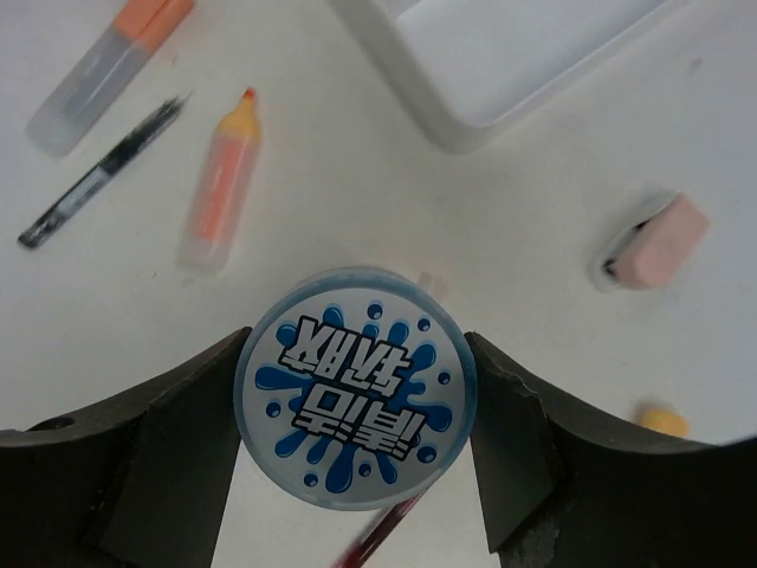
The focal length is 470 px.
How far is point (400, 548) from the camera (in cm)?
26.3
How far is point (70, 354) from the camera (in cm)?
25.2
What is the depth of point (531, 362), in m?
0.27
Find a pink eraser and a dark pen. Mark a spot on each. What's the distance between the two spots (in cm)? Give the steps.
Pink eraser: pixel (668, 237), depth ≈ 24.1 cm
Dark pen: pixel (159, 121), depth ≈ 25.3 cm
Offset across the image ≈ 28.1 cm
Depth offset = 25.3 − 24.1 = 1.2 cm
Total distance = √(offset across the image² + depth offset²) = √(28.1² + 1.2²) = 28.1 cm
